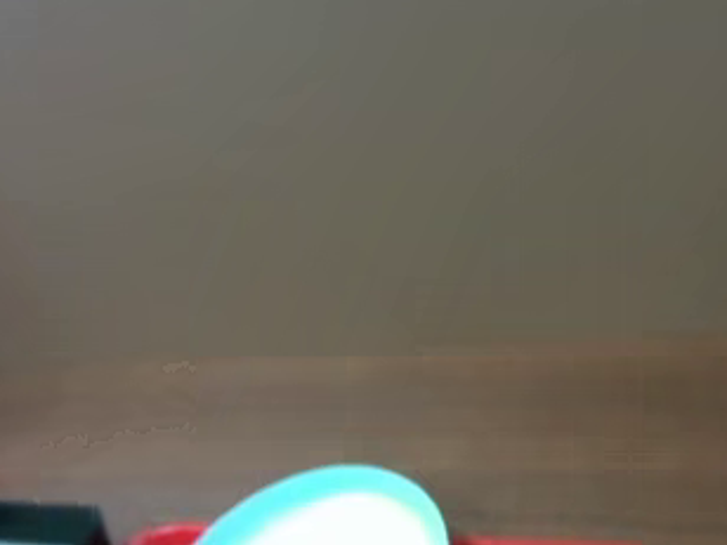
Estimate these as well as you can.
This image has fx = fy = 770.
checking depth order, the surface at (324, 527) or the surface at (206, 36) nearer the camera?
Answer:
surface at (324, 527)
